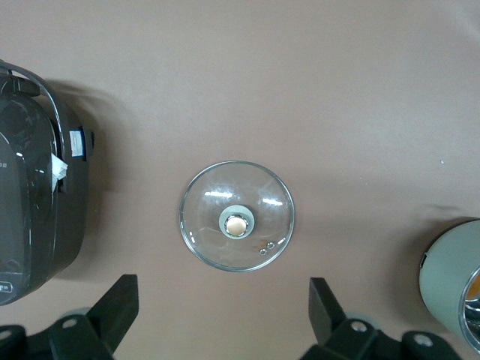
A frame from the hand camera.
Give me the depth of the lid at <237, 217>. Answer: 556 mm
Before I do anything, I need to know how wide the lid at <237, 217> is. Answer: 238 mm
